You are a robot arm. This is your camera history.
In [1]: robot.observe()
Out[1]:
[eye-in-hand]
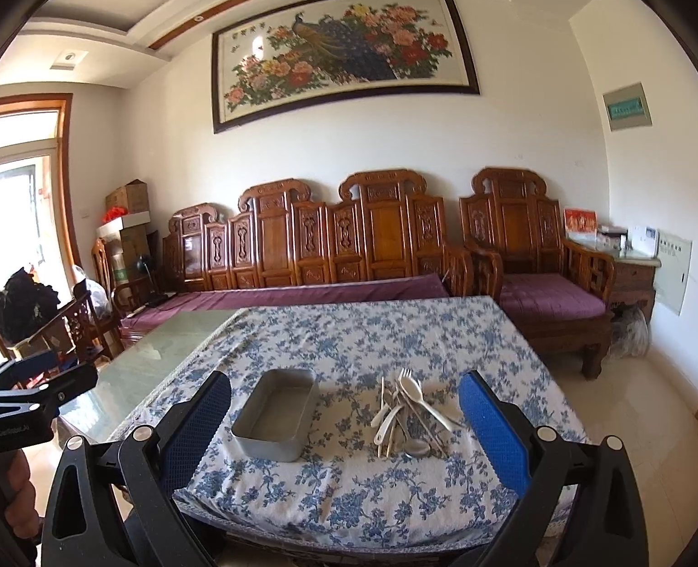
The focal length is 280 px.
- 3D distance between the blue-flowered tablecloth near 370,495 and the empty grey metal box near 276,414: 26 cm
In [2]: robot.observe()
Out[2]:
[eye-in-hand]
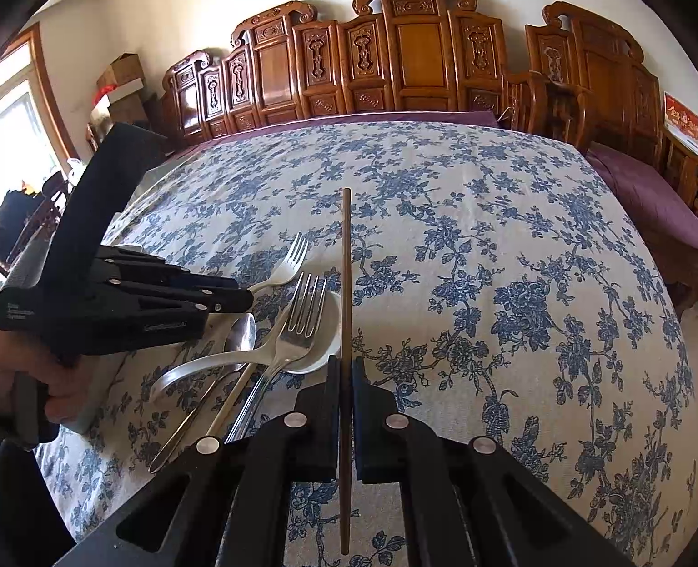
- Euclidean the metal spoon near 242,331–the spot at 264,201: 21 cm
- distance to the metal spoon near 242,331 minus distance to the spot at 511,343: 3 cm
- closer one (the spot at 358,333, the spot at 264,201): the spot at 358,333
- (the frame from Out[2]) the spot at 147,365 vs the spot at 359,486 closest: the spot at 359,486
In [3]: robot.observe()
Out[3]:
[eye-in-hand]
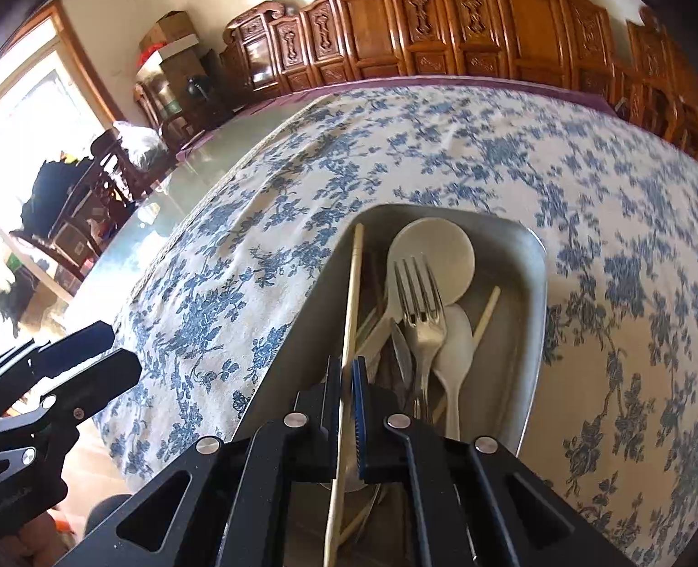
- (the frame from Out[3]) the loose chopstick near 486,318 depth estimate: 17 cm
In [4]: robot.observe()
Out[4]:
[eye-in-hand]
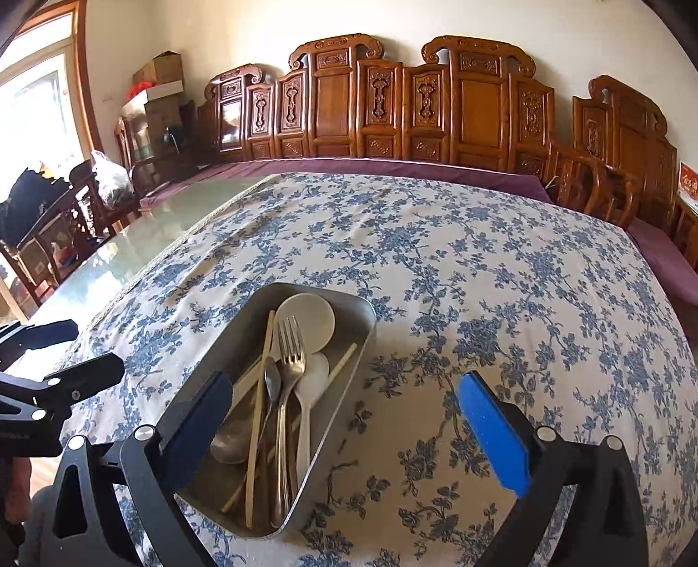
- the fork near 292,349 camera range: 24 cm
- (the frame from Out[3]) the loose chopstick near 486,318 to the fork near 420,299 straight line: 5 cm
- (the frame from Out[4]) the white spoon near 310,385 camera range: 22 cm
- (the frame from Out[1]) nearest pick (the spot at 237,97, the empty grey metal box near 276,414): the empty grey metal box near 276,414
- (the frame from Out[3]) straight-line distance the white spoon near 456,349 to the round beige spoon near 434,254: 6 cm
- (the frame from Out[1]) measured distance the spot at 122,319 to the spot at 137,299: 23 cm
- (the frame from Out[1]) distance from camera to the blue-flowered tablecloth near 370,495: 32 cm
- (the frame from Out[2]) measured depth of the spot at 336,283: 22 cm
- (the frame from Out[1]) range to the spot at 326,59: 141 cm
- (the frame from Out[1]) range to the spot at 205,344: 84 cm
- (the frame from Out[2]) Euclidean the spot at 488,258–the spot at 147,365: 31 cm
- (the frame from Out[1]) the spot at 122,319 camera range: 144 cm
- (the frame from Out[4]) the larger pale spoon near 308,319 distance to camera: 25 cm
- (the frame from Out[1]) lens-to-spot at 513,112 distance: 133 cm
